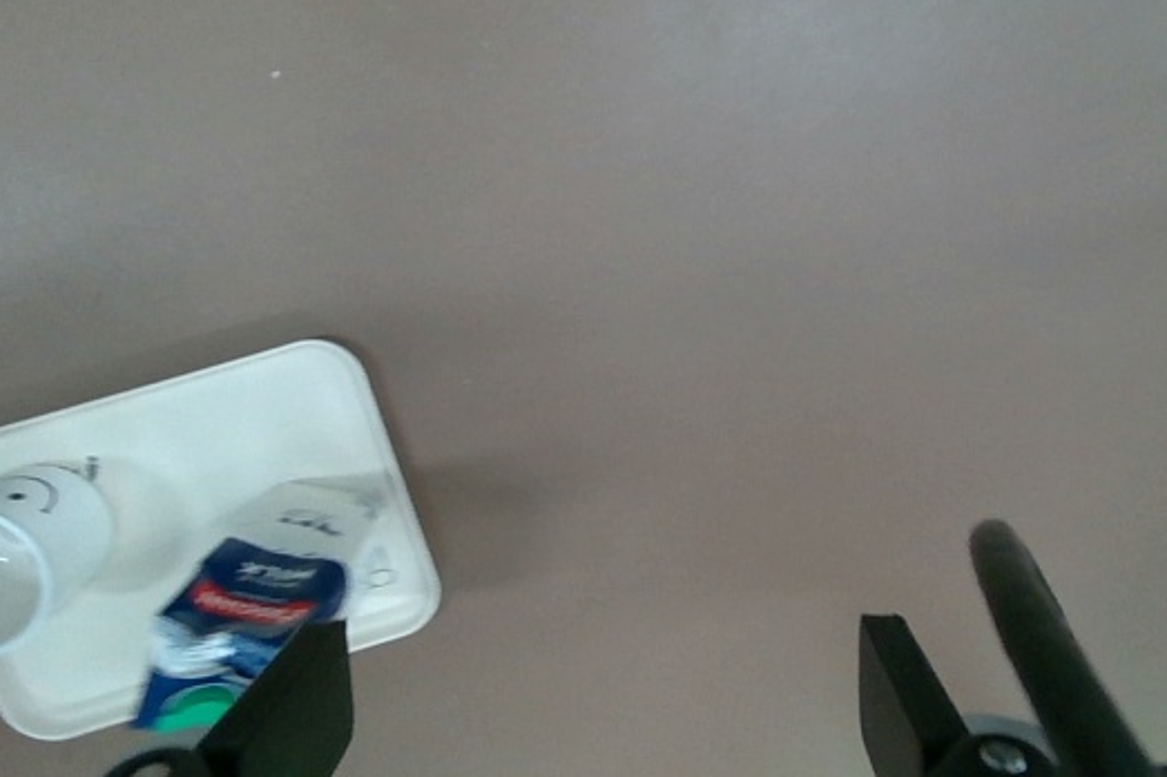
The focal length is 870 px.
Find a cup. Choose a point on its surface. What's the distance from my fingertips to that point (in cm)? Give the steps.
Where the fingertips would meet: pixel (604, 630), depth ≈ 16.4 cm
Cup: pixel (27, 536), depth ≈ 49.1 cm
Ahead = object depth - fingertip depth = 49.1 - 16.4 = 32.7 cm
Right of the fingertips ≈ -35.3 cm
Down from the fingertips ≈ 6.7 cm
Distance = √(ahead² + right² + down²) = √(32.7² + (-35.3)² + 6.7²) = 48.6 cm
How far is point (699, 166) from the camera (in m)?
0.58
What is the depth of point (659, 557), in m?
0.63
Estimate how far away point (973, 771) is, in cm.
10.1
